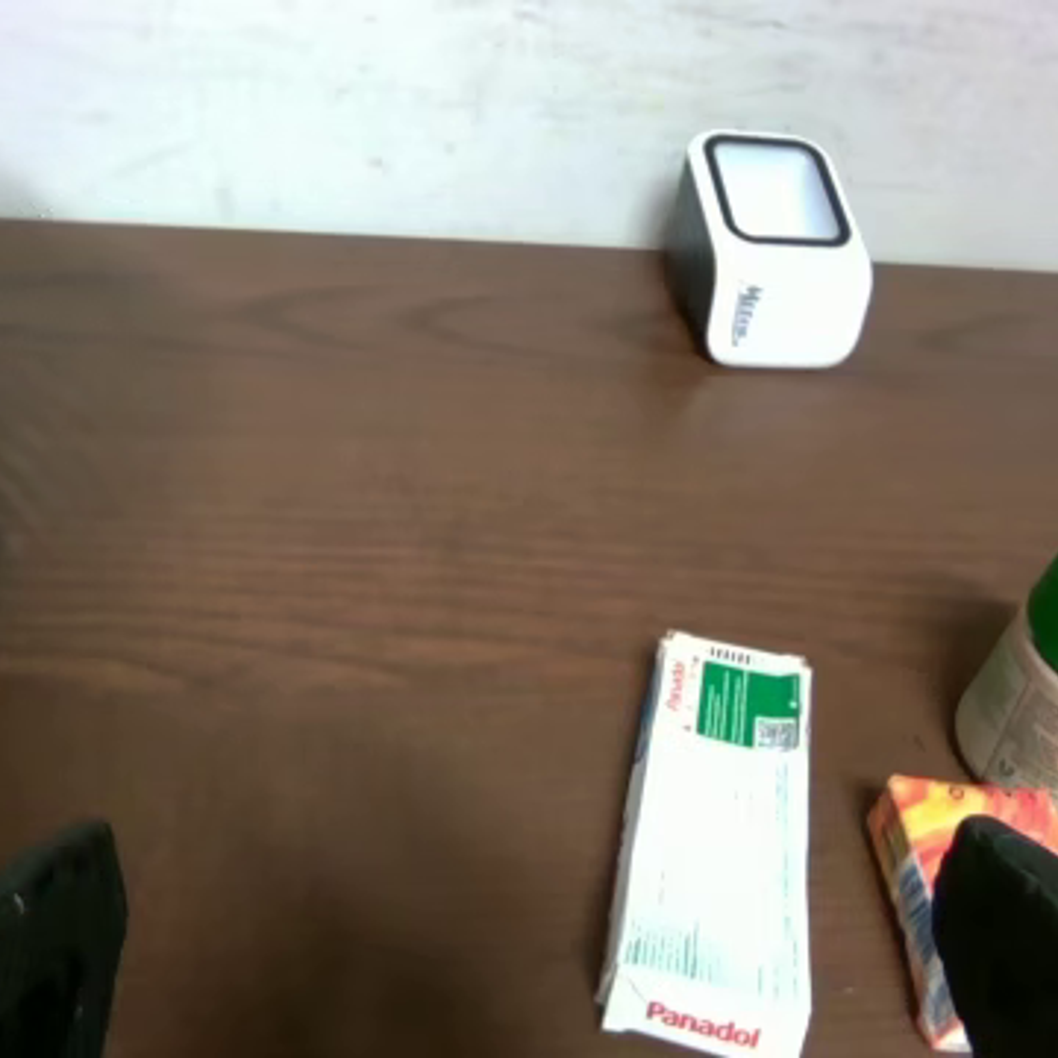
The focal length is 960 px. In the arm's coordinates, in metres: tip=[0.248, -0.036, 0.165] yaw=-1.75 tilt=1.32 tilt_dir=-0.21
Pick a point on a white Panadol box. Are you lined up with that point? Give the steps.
White Panadol box: pixel (709, 936)
Where the gripper would land if lowered vertically: below the image
Error right in the image ≈ 0.070 m
Error up in the image ≈ 0.074 m
Image right, in the arm's axes = (cos(yaw), sin(yaw)) = (cos(-1.75), sin(-1.75)) = (-0.178, -0.984)
Image up, in the arm's axes = (-sin(yaw), cos(yaw)) = (0.984, -0.178)
Move = error right · image right + error up · image up = 0.070 · (-0.178, -0.984) + 0.074 · (0.984, -0.178) = (0.060, -0.082) m
New position = tip + move = (0.248, -0.036) + (0.060, -0.082) = (0.308, -0.118) m
Length of the move = √(0.060² + (-0.082)²) = 0.102 m
Lined up (within 0.02 m)? 0.102 ≥ 0.02, so no
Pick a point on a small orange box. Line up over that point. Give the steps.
Small orange box: pixel (924, 806)
Where the gripper would land if lowered vertically: below the image
Error right in the image ≈ 0.140 m
Error up in the image ≈ 0.115 m
Image right, in the arm's axes = (cos(yaw), sin(yaw)) = (cos(-1.75), sin(-1.75)) = (-0.178, -0.984)
Image up, in the arm's axes = (-sin(yaw), cos(yaw)) = (0.984, -0.178)
Move = error right · image right + error up · image up = 0.140 · (-0.178, -0.984) + 0.115 · (0.984, -0.178) = (0.088, -0.158) m
New position = tip + move = (0.248, -0.036) + (0.088, -0.158) = (0.336, -0.194) m
Length of the move = √(0.088² + (-0.158)²) = 0.181 m
Lined up before moving (within 0.02 m)? 0.181 ≥ 0.02, so no
